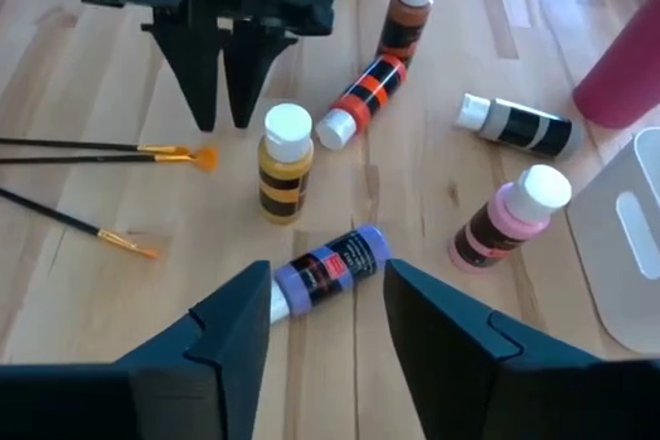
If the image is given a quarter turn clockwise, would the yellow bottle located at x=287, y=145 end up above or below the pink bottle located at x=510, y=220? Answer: above
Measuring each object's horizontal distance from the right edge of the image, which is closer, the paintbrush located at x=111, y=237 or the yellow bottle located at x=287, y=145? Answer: the yellow bottle
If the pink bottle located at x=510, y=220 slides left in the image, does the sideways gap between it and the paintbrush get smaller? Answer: yes
